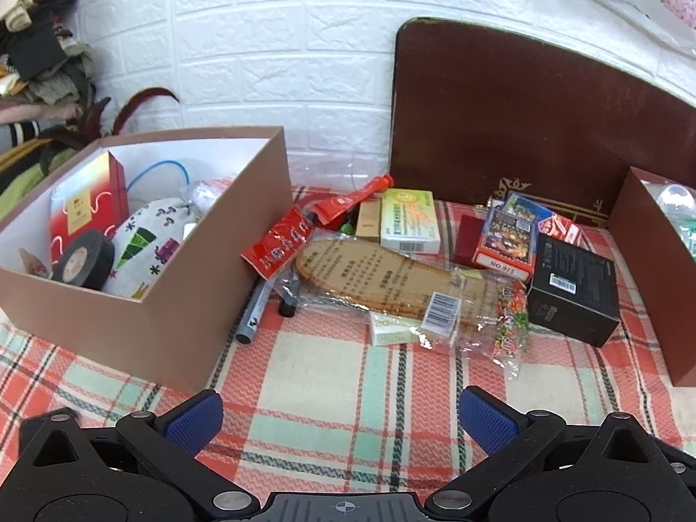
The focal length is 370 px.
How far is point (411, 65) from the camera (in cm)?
39.4
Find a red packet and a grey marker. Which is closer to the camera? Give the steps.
Red packet: pixel (278, 245), depth ≈ 36.6 cm
Grey marker: pixel (247, 327), depth ≈ 31.7 cm
Compare the depths: 31.7 < 36.6
Closer to the camera: grey marker
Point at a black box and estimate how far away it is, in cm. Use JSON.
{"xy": [573, 298], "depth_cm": 30.3}
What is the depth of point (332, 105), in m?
0.464
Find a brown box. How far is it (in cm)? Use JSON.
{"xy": [167, 338], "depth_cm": 23.0}
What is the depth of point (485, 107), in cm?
40.9
